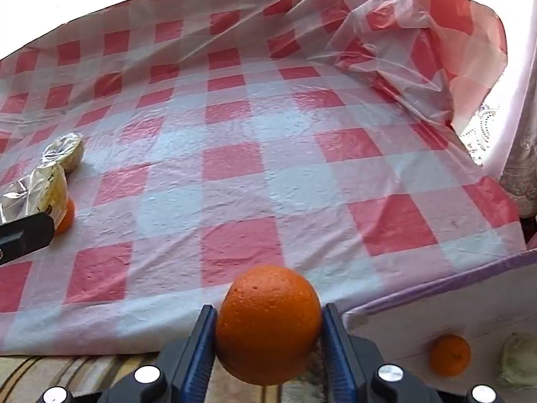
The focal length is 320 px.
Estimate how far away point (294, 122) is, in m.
0.34
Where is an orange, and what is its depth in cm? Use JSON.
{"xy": [267, 330], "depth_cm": 9.7}
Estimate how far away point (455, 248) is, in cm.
20.4
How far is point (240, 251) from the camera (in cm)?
22.2
